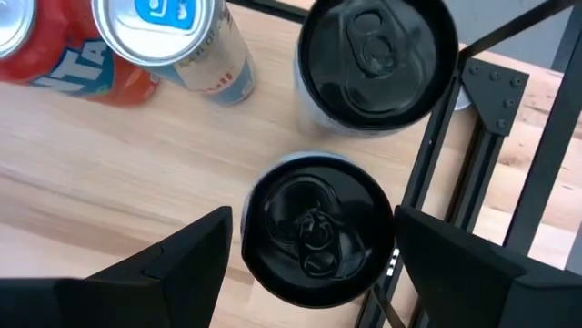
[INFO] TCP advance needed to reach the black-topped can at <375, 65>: 12 mm
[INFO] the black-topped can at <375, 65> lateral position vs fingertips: right: 19 mm
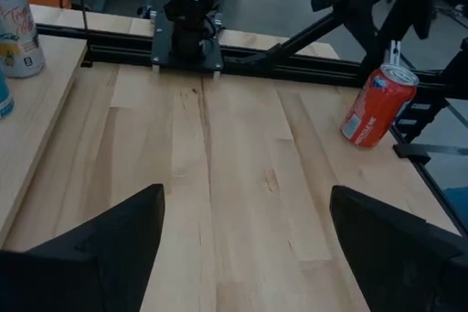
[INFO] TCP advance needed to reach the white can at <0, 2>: 251 mm
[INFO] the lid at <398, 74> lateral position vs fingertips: right: 222 mm
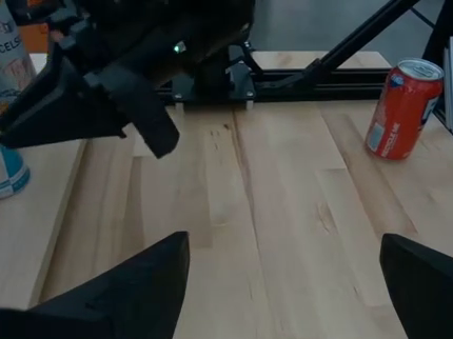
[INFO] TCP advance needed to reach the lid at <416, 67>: 333 mm
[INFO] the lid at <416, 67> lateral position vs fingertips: right: 170 mm
